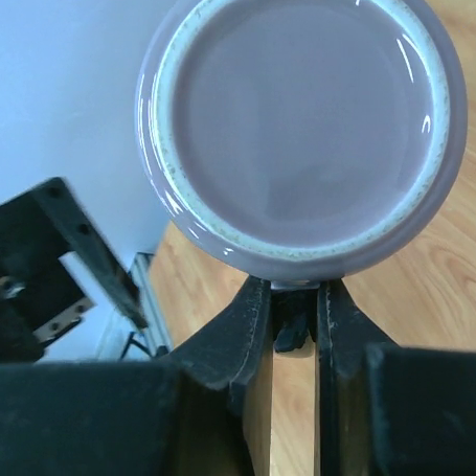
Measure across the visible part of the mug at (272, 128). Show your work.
Physical span ~ 8.0 cm
Opposite edges: (138, 128), (466, 128)
Span in the image = 466 - 138 = 328 px
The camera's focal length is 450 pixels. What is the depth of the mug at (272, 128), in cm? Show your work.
Distance = focal length * physical span / span in the image = 450 * 8.0 / 328 = 11.0 cm
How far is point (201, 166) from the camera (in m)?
0.11
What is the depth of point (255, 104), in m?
0.11
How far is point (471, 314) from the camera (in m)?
0.32
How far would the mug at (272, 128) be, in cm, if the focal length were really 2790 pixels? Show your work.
Distance = focal length * physical span / span in the image = 2790 * 8.0 / 328 = 68.0 cm
